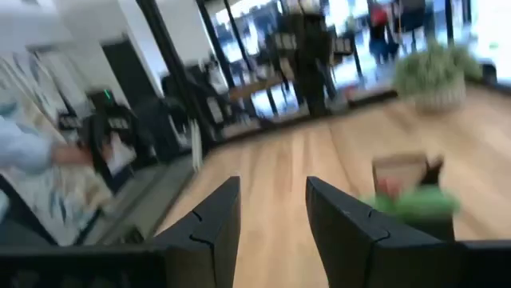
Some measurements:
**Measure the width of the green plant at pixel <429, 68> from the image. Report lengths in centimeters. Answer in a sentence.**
The green plant at pixel <429, 68> is roughly 9.1 cm across.

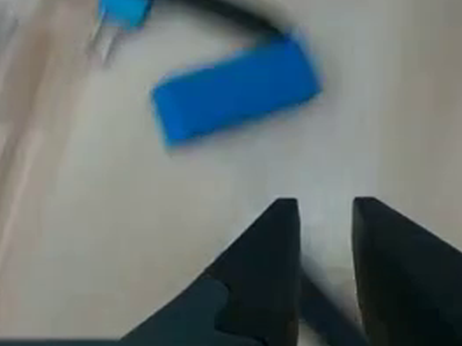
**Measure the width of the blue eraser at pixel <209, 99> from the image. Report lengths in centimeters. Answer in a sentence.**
The blue eraser at pixel <209, 99> is roughly 2.0 cm across.

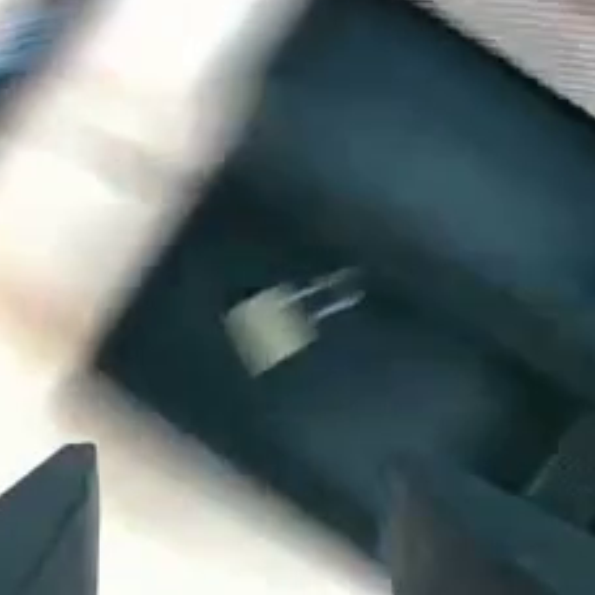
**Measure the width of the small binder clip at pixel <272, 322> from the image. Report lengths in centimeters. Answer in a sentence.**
The small binder clip at pixel <272, 322> is roughly 1.4 cm across.

